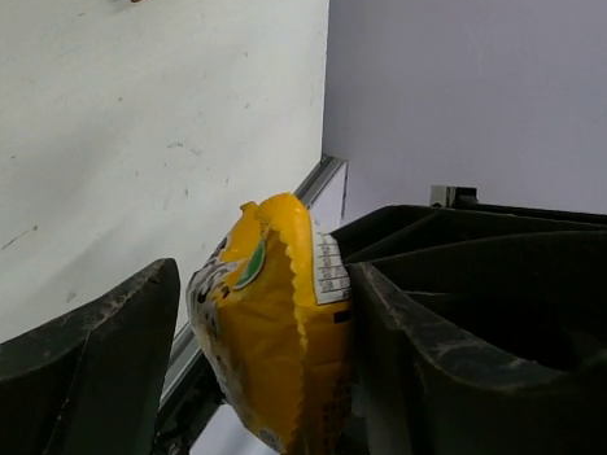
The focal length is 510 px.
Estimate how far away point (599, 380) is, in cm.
3.7
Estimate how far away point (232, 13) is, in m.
0.314
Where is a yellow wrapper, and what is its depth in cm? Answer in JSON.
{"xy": [270, 293], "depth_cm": 10.6}
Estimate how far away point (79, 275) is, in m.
0.256
